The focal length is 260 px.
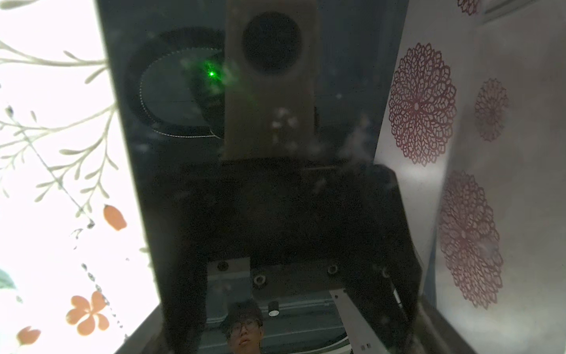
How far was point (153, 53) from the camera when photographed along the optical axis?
0.299ft

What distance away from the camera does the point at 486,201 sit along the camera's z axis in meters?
0.102

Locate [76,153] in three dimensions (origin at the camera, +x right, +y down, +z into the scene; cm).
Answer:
(-7.5, -0.8, 9.9)

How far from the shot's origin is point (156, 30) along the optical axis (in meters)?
0.089

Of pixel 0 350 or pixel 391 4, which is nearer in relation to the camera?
pixel 391 4

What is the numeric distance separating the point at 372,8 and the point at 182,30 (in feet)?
0.223

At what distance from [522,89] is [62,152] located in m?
0.173

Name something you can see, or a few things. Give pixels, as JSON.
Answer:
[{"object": "dark glossy-screened phone", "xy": [254, 179]}]

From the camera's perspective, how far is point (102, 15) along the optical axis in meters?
0.090

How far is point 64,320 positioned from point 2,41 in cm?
9.7

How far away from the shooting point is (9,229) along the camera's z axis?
104 mm

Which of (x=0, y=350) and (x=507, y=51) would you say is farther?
(x=0, y=350)

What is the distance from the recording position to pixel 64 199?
0.334 ft

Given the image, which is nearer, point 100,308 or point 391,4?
point 391,4

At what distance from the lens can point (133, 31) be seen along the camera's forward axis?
9.0cm

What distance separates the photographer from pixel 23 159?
0.099m

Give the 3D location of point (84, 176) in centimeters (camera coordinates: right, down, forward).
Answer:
(-7.2, -0.1, 10.0)

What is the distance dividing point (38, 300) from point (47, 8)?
10.0 centimetres
